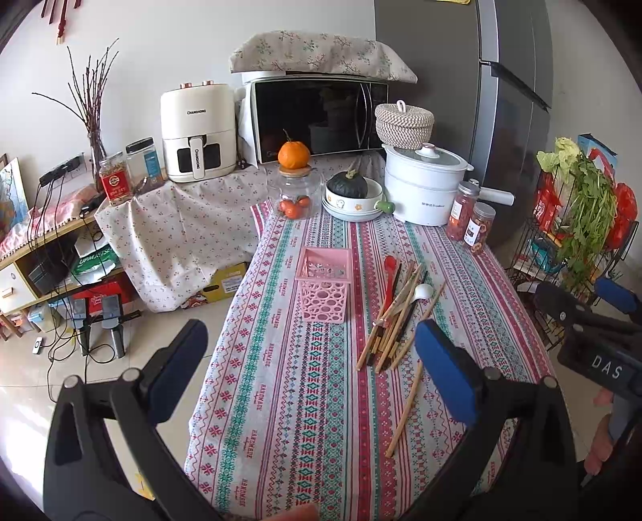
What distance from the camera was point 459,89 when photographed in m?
0.561

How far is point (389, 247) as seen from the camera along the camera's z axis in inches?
21.22

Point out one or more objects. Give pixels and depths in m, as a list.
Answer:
- patterned tablecloth [304,400]: 0.279 m
- pink perforated utensil holder [324,285]: 0.338 m
- white electric pot [421,188]: 0.528 m
- white spoon [421,292]: 0.411 m
- dark squash [351,192]: 0.582 m
- red spoon [390,267]: 0.480 m

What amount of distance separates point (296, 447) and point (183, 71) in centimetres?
105.8

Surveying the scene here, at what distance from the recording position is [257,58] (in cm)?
44.3

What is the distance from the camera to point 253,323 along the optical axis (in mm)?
385

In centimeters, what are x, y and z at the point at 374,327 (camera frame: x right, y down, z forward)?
(10.1, 11.9, 36.7)

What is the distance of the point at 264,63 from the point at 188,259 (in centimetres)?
60.2

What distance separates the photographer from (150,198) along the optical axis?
1.971 feet

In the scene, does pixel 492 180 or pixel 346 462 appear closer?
pixel 346 462

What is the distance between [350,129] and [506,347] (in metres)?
0.726

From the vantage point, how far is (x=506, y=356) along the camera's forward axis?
0.932 feet

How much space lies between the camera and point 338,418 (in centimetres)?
25.8

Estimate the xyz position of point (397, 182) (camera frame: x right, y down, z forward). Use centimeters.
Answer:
(21.7, -17.2, 57.2)

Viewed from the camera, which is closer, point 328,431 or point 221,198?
point 328,431

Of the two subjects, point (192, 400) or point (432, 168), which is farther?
point (192, 400)

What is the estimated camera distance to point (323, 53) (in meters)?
0.508

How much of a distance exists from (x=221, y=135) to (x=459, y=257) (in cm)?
70.6
